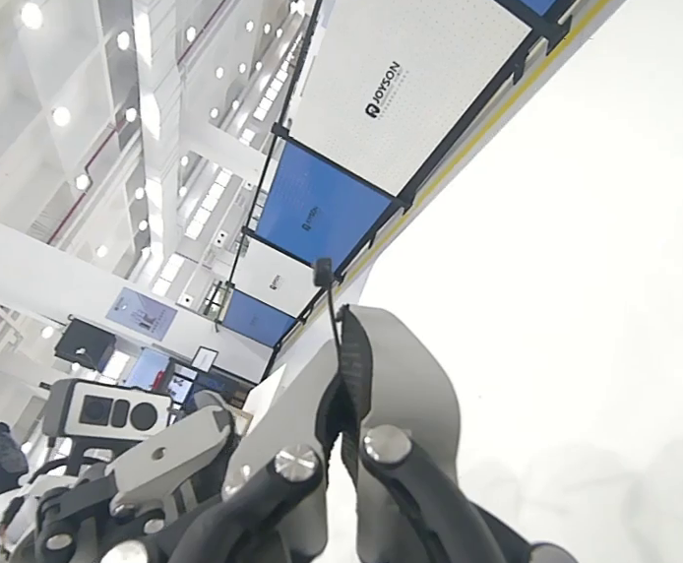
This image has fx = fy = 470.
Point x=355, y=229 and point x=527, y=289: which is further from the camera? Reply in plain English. Point x=355, y=229 is farther.
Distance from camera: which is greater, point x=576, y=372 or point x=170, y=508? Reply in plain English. Point x=576, y=372 is farther.
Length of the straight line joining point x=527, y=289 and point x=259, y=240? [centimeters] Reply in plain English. My estimate is 398.6 centimeters.
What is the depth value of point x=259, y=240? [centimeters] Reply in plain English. Around 416.4 centimeters.
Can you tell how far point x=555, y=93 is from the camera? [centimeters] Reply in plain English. Point x=555, y=93 sits about 38.9 centimeters away.
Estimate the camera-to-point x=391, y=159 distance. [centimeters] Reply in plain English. Approximately 301.9 centimeters.
